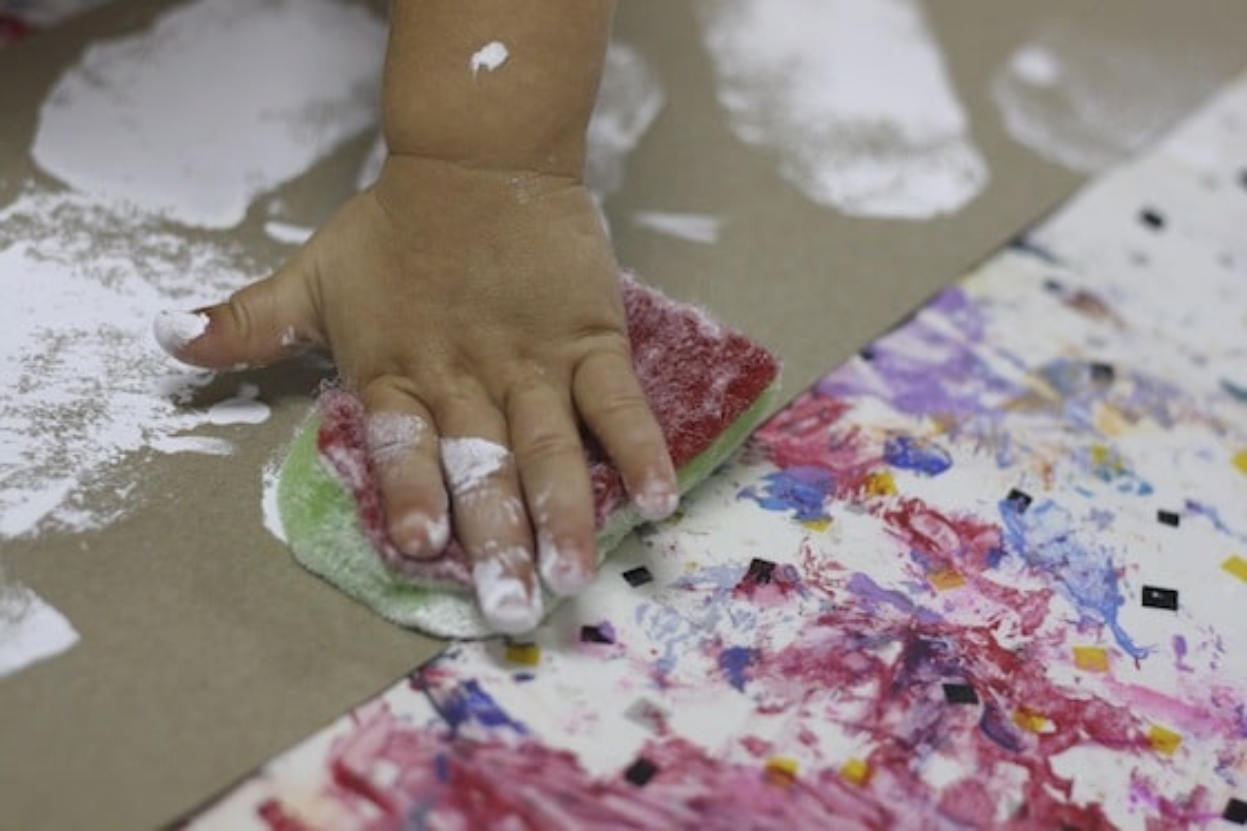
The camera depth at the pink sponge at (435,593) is 41 cm.
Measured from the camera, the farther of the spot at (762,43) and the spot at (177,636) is the spot at (762,43).
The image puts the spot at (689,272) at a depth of 51 cm.
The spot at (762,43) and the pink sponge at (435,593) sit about 25 cm from each other.
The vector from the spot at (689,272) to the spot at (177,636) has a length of 17 cm.
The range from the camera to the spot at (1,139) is 51 cm.
